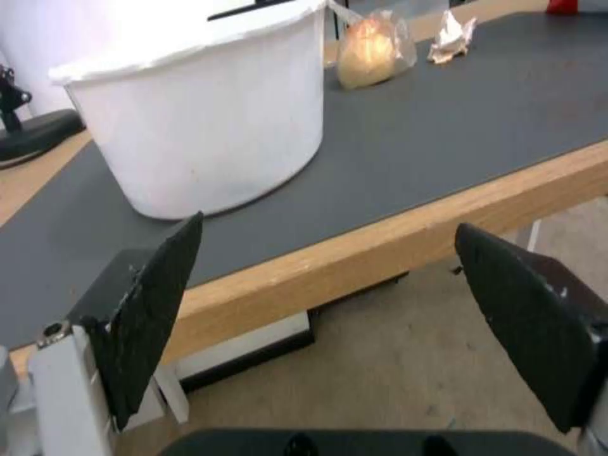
The camera depth at the spot at [80, 167] is 15.0 inches.
The camera sees the spot at [517, 67] at a depth of 13.6 inches.
Looking through the camera, the spot at [558, 34] is about 15.8 inches away.
The spot at [525, 116] lies at roughly 10.2 inches from the camera.
